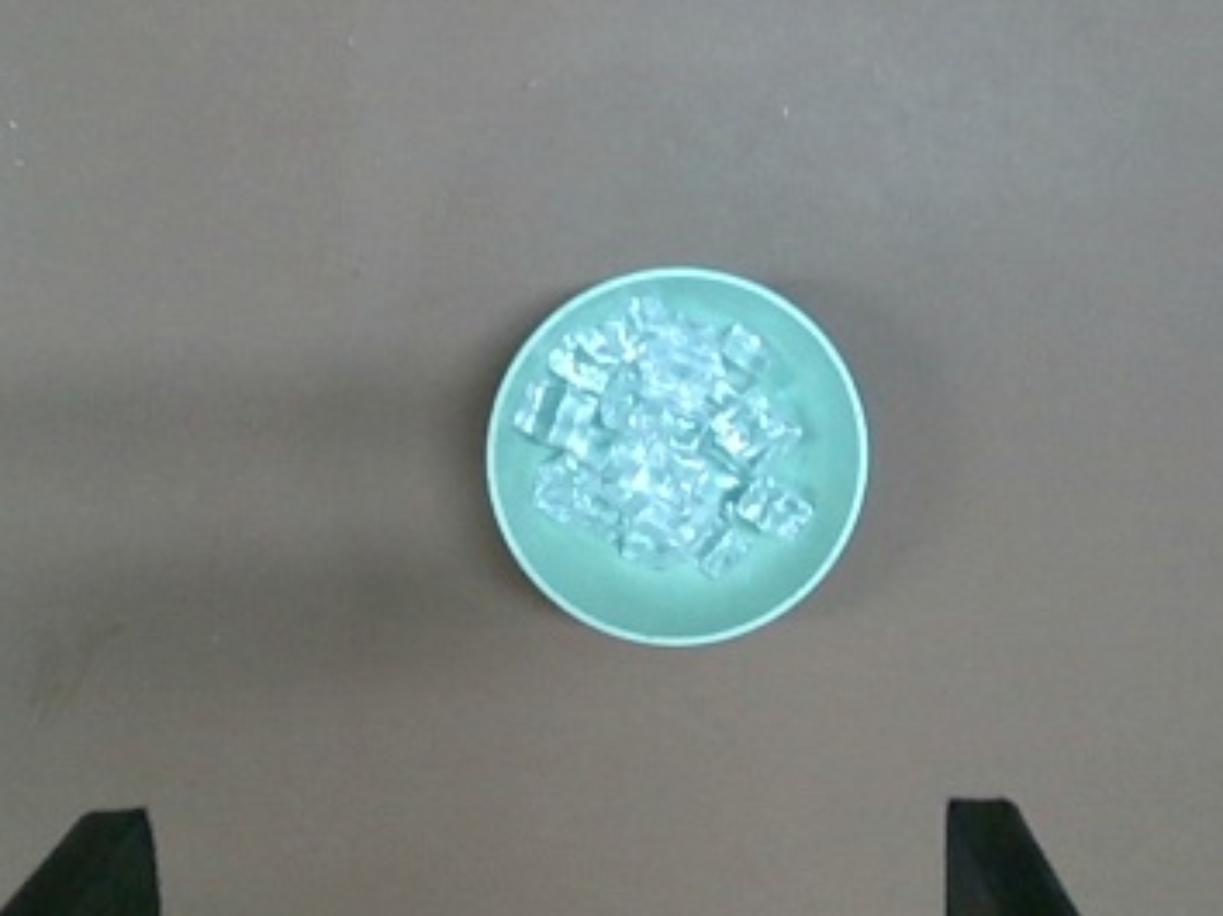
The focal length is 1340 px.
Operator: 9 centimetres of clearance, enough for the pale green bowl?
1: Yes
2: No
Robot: 2: No
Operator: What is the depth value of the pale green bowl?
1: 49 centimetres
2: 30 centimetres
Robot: 1: 49 centimetres
